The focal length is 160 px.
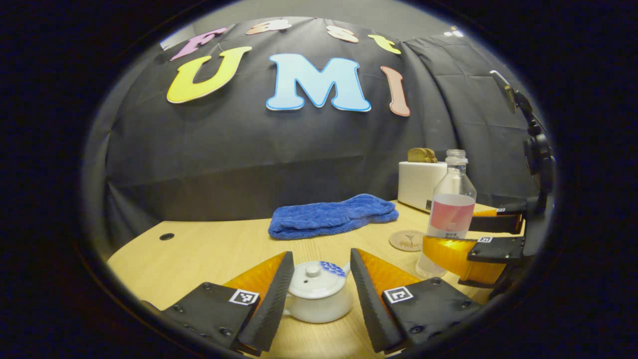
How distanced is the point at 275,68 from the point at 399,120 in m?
0.552

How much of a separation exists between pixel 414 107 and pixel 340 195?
23.17 inches

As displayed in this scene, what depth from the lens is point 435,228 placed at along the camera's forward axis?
146 millimetres

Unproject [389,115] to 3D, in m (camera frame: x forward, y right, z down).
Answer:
(0.546, 0.287, -0.317)

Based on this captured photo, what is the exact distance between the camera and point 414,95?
0.563 m

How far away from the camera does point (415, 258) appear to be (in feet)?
0.729

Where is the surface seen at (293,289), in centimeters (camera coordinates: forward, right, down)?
(10.9, -2.2, 10.4)

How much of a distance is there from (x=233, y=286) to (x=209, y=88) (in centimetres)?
62.9

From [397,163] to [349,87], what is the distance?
0.390 meters

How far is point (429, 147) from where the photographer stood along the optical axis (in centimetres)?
61.3

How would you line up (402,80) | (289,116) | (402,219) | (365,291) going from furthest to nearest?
(402,80) > (289,116) > (402,219) > (365,291)

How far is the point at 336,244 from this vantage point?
0.325 meters

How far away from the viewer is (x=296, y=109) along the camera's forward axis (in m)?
0.468

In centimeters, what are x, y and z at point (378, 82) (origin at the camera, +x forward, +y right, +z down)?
(51.8, 25.5, -49.9)

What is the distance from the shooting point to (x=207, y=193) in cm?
43.2

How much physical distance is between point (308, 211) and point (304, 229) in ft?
0.324

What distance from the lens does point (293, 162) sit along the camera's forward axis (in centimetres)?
49.1

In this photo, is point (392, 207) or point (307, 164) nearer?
point (392, 207)

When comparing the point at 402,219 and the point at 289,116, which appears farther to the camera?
the point at 289,116

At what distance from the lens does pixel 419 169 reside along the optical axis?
1.401 ft

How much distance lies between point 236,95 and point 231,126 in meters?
0.136

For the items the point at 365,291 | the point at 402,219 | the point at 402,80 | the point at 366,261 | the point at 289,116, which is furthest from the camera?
the point at 402,80

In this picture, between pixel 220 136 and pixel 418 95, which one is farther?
pixel 418 95
